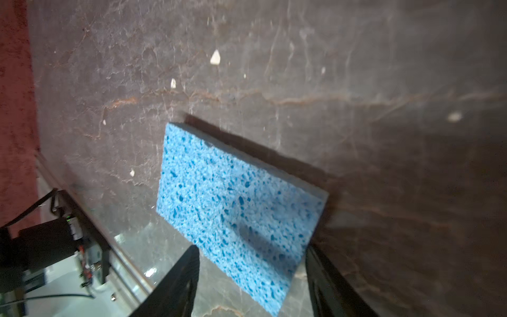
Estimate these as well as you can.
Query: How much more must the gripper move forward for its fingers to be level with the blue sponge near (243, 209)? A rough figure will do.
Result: 2 cm in the pointing direction.
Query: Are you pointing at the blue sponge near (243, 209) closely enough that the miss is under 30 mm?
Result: yep
